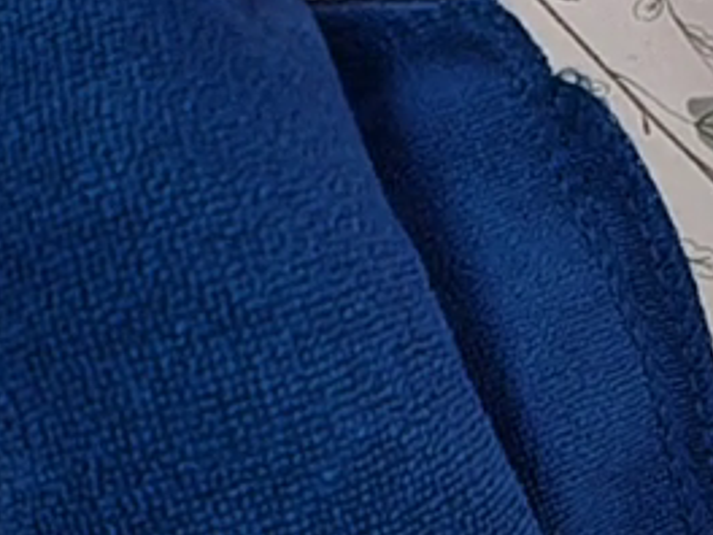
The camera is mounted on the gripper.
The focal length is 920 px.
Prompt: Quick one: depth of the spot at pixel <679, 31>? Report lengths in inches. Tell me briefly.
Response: The camera is 6.7 in from the spot at pixel <679, 31>.

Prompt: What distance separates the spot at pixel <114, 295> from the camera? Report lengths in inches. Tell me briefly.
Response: I'd estimate 3.2 in.

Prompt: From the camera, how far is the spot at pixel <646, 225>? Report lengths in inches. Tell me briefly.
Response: That's 5.5 in.

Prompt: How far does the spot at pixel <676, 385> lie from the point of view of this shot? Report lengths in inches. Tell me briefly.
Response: It's roughly 5.3 in from the lens.

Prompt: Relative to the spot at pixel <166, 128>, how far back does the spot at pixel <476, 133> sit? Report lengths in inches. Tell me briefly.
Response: Just about 2.2 in.

